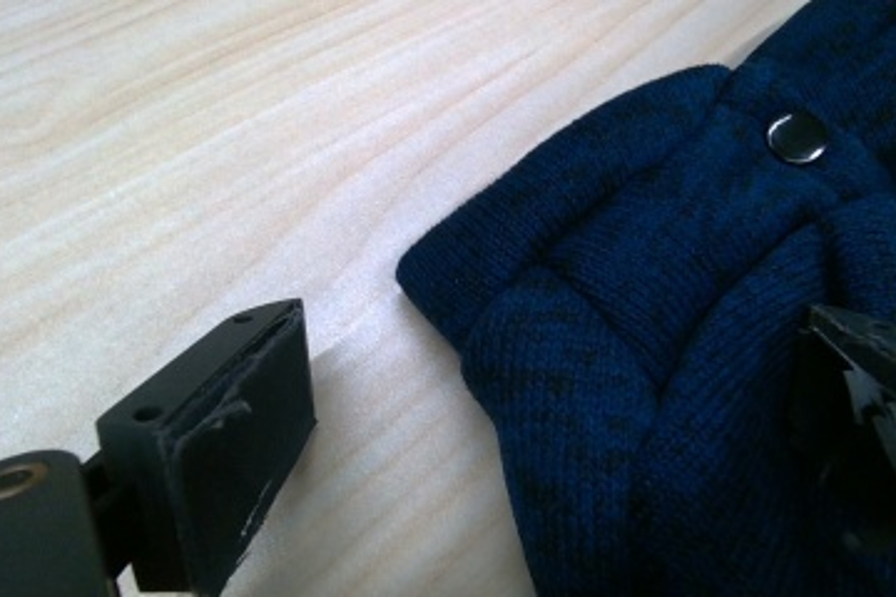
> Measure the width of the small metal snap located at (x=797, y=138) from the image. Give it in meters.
0.011 m
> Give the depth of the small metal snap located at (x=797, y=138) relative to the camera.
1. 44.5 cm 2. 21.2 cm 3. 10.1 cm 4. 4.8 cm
3
